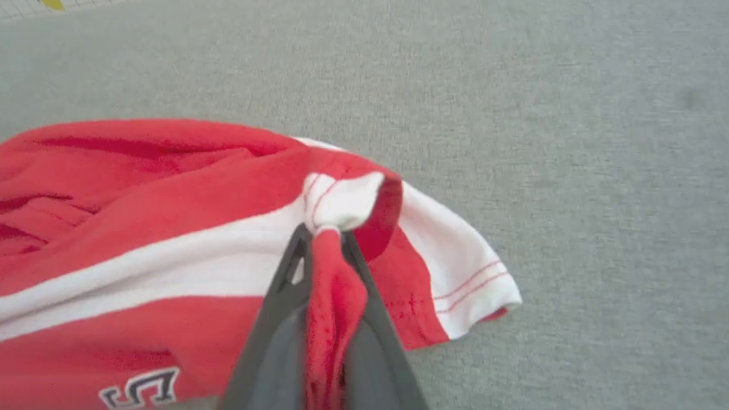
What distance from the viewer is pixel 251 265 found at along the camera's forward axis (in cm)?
14.6

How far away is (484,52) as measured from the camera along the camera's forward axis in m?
0.258

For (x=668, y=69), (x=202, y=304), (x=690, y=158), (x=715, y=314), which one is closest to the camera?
(x=202, y=304)

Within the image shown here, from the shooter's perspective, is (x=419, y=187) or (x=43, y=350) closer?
(x=43, y=350)

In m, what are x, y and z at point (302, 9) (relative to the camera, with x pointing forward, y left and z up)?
(0.315, 0.051, 0.160)

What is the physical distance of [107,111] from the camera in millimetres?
267

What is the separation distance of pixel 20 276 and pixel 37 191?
2.09 inches

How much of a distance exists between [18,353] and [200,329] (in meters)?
0.087

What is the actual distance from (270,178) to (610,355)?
146 millimetres

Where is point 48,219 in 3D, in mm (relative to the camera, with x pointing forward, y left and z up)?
(174, 155, -7)

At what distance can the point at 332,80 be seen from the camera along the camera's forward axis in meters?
0.258

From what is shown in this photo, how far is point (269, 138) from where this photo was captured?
18.8 centimetres

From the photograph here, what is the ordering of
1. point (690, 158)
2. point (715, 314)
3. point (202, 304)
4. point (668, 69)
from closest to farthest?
point (202, 304), point (715, 314), point (690, 158), point (668, 69)

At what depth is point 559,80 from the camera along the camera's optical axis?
238 mm

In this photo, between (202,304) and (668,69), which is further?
(668,69)

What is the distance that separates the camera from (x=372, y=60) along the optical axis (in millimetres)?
264

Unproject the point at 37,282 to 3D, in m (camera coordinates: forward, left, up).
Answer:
(0.149, 0.138, -0.033)

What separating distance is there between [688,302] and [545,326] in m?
0.055

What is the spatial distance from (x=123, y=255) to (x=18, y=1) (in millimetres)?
1240

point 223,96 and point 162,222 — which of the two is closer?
point 162,222

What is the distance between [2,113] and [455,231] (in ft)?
1.213

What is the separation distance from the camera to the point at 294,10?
0.316 meters

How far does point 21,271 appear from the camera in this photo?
0.515 feet
